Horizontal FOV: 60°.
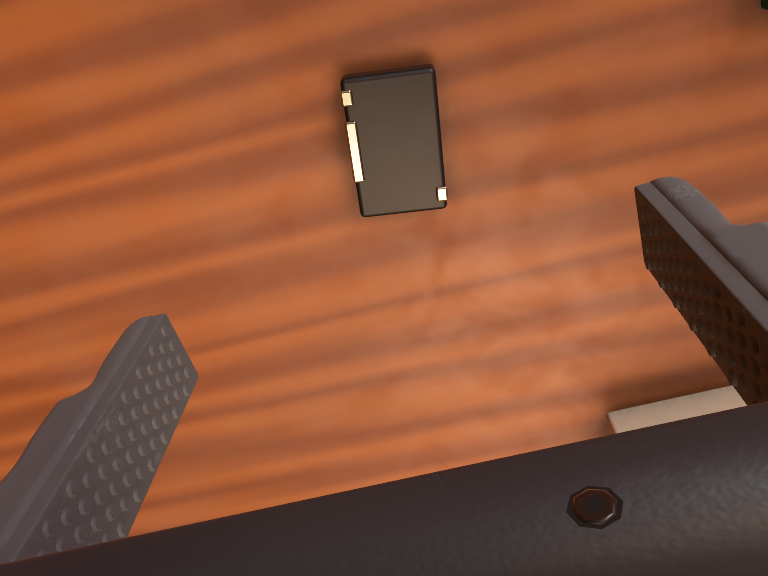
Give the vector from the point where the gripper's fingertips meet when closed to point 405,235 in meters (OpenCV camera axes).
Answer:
(0.006, -0.022, 0.125)

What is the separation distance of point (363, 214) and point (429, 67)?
0.06m

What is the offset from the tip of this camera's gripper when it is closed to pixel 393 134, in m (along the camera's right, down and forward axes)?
(0.000, -0.058, 0.094)

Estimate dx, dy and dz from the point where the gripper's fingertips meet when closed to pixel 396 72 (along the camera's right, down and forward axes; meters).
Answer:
(0.001, -0.078, 0.085)

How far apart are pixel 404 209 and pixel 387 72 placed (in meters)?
0.05

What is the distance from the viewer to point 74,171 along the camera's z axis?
0.887 feet

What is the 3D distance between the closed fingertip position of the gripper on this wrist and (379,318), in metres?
0.14

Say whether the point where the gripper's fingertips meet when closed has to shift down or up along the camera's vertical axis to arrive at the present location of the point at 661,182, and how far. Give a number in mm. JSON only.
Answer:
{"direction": "up", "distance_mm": 22}

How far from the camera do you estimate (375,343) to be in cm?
30.7

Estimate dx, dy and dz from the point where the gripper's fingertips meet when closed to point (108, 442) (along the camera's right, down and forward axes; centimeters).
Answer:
(-5.5, 2.9, -3.1)

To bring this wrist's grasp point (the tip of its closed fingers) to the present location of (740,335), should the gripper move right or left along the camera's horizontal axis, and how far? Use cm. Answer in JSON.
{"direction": "right", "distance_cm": 5.0}

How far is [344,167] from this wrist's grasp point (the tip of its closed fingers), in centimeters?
12.3

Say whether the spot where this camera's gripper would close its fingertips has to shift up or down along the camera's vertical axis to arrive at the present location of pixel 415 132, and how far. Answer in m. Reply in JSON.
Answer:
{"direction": "up", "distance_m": 0.059}

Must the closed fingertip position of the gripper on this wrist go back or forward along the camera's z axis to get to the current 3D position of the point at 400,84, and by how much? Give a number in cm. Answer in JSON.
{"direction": "forward", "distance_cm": 8.6}

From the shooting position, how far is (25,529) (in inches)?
4.04

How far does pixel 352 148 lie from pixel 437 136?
0.03m

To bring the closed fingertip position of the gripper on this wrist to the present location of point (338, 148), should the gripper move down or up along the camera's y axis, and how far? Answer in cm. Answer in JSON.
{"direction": "up", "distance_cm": 5.5}

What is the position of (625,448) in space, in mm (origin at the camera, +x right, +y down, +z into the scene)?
(23, 15, 63)

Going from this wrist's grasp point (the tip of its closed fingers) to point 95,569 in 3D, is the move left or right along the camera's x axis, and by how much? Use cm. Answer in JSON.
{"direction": "left", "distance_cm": 3.4}

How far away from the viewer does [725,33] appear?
0.24 meters
